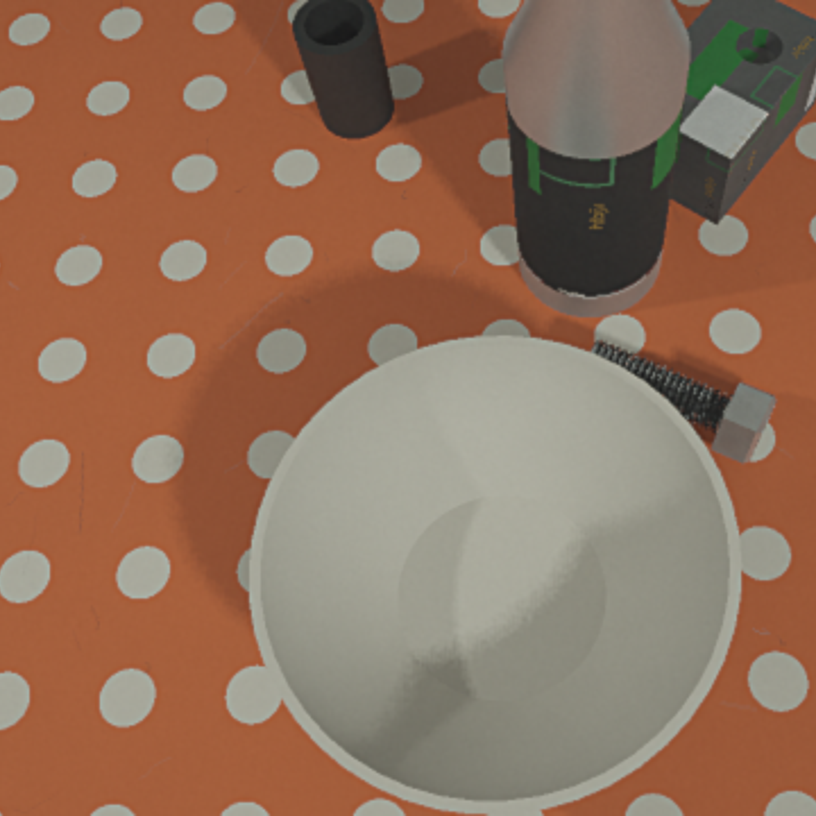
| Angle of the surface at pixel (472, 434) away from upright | 39° |
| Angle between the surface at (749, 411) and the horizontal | 0° |
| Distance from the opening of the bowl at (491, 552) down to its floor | 4.8 cm |
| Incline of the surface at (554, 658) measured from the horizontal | 0° |
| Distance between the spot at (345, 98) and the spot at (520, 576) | 20.4 cm |
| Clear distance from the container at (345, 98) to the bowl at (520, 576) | 13.4 cm |
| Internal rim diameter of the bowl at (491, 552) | 13.9 cm |
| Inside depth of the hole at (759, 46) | 1.0 cm |
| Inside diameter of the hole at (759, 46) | 1.8 cm |
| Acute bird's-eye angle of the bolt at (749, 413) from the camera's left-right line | 29° |
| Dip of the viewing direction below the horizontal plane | 64° |
